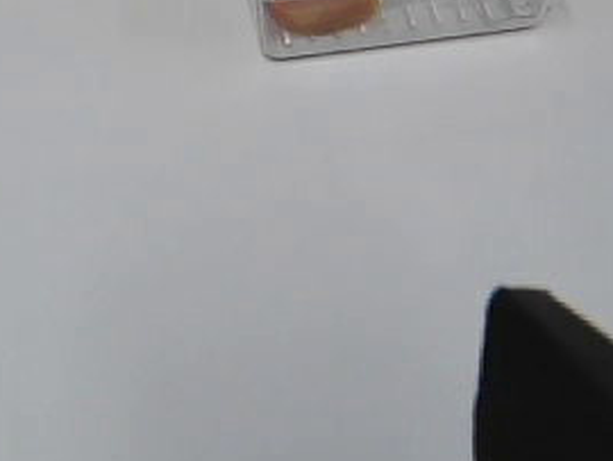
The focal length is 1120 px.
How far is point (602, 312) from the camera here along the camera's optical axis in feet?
1.357

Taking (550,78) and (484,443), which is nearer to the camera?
(484,443)

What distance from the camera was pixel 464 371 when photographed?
0.398m

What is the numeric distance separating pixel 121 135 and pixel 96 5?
75 mm

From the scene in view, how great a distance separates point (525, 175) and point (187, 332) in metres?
0.145

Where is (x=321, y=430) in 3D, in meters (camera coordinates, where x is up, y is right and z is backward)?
(-0.065, 0.004, -0.383)

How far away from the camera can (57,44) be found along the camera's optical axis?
470mm

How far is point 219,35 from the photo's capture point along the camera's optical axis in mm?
478

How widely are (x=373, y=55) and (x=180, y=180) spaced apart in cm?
10.3

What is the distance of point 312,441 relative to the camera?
0.381m

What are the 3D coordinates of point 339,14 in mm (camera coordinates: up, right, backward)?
(88, 14, -459)

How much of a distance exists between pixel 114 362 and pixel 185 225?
0.198 feet

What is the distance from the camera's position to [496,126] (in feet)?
1.502

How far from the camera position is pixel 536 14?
1.578 ft

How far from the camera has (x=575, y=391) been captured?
0.333ft

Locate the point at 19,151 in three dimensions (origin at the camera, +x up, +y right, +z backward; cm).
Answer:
(3.1, -11.4, -43.8)

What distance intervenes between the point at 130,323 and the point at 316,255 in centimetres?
7.3

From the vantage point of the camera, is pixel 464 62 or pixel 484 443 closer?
pixel 484 443

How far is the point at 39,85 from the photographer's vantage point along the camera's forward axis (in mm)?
457

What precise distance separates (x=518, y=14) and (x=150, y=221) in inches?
7.12
